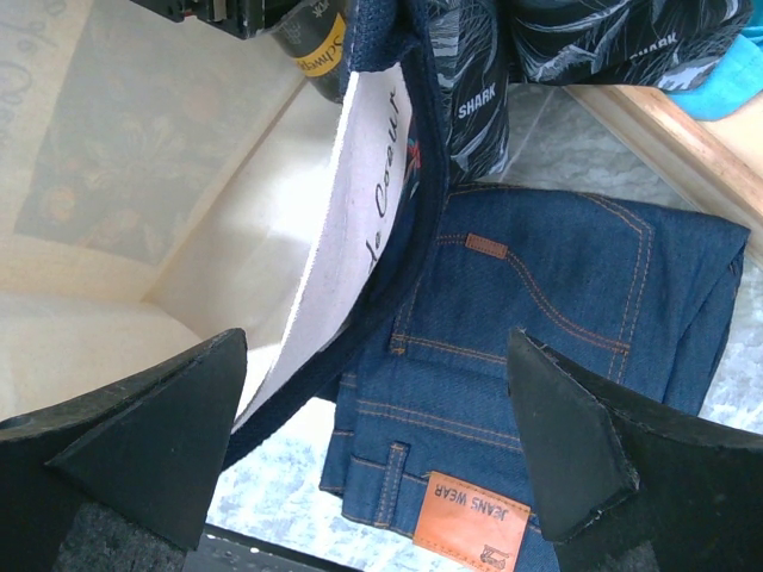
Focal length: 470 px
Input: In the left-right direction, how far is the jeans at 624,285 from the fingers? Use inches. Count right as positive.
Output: +6.3
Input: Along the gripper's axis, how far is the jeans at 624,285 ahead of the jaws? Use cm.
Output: 11.7
